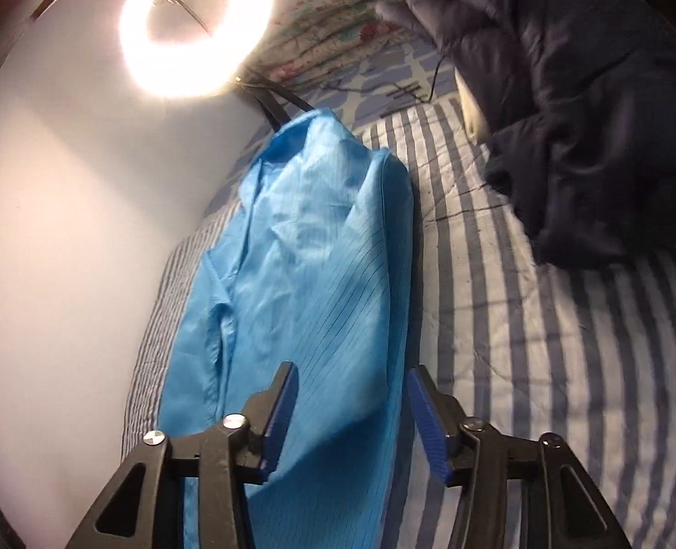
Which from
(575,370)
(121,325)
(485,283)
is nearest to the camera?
(575,370)

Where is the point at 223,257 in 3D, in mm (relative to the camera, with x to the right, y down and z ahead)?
(-163, -26, 377)

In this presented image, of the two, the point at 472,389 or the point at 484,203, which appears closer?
the point at 472,389

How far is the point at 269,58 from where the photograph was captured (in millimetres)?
833

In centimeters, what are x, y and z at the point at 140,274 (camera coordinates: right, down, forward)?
(-43.5, -0.9, 51.0)

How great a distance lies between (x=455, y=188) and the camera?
221 millimetres

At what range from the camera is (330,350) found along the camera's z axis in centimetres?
15.8

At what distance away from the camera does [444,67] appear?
38.4 cm

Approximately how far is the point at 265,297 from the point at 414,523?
219mm

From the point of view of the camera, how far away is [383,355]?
0.145 m

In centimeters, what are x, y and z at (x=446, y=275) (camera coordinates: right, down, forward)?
(7.5, 0.0, 18.7)

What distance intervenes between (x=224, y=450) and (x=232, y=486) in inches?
0.56

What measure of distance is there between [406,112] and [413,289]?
25.9 cm

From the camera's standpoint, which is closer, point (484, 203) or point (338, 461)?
point (338, 461)

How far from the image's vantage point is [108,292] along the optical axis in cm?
44.0

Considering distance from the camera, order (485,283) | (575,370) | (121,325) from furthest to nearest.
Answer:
1. (121,325)
2. (485,283)
3. (575,370)

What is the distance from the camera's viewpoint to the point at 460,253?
0.620ft

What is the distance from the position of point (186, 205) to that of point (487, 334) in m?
0.716

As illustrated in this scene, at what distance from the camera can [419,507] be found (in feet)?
0.370

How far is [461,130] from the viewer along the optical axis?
0.820 ft

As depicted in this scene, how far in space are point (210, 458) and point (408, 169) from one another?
28.1cm
